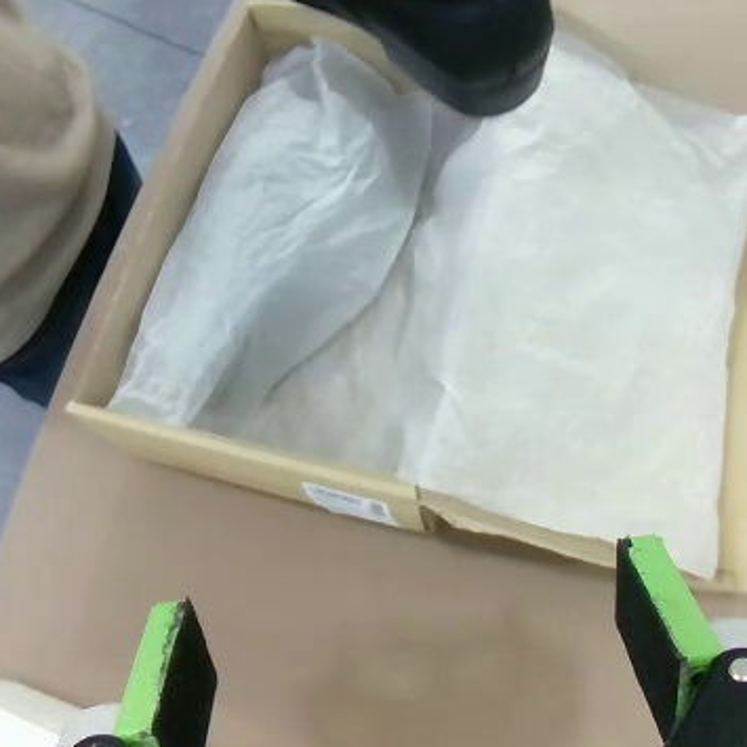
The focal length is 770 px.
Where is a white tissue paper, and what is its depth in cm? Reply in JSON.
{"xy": [297, 224], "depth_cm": 47.7}
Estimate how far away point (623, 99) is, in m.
0.48
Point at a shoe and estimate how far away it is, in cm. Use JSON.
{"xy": [461, 15], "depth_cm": 31.2}
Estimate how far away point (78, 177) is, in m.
0.69
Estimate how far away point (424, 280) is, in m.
0.46
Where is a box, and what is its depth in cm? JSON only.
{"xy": [255, 34], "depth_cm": 55.7}
